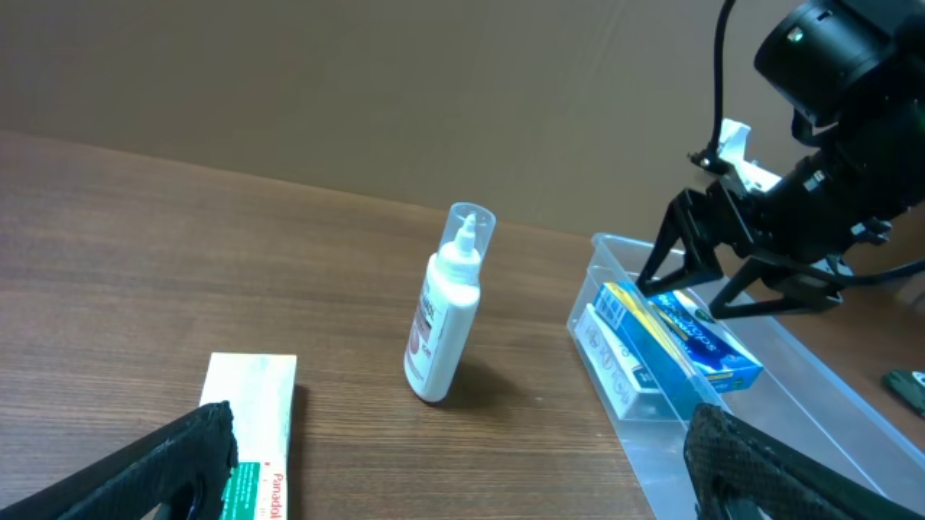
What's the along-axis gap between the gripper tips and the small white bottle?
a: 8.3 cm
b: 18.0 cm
b: 18.0 cm
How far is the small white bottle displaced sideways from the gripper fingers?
0.7 cm left.
